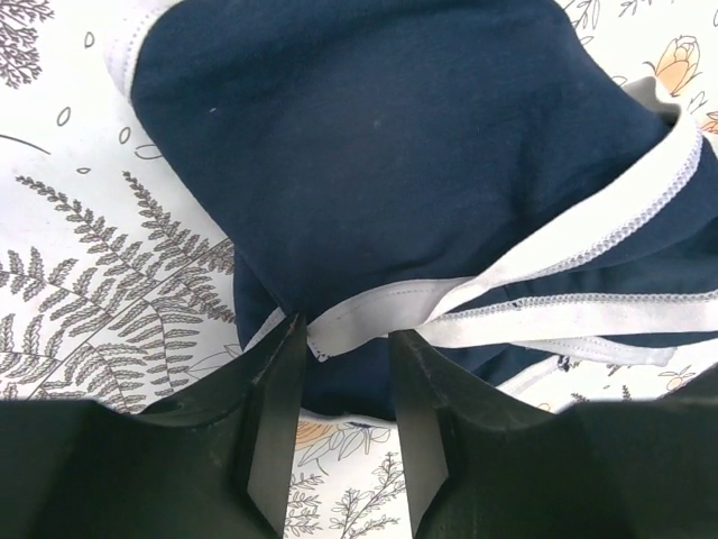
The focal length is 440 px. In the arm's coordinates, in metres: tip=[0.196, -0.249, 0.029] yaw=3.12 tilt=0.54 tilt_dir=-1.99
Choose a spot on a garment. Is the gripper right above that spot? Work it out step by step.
Garment: at (373, 146)
Where the gripper would land: (346, 326)
Offset right in the picture ≈ 0.004 m
Offset up in the picture ≈ 0.060 m
Picture right, in the arm's axes = (cos(yaw), sin(yaw)) = (cos(3.12), sin(3.12)) = (-1.000, 0.022)
Picture up, in the arm's axes = (-sin(yaw), cos(yaw)) = (-0.022, -1.000)
Move = offset right · picture right + offset up · picture up = 0.004 · (-1.000, 0.022) + 0.060 · (-0.022, -1.000) = (-0.005, -0.060) m
Target = tip + move = (0.196, -0.249) + (-0.005, -0.060) = (0.191, -0.309) m
Length of the move = √((-0.005)² + (-0.060)²) = 0.060 m
Lined up (within 0.02 m)? 0.060 ≥ 0.02, so no
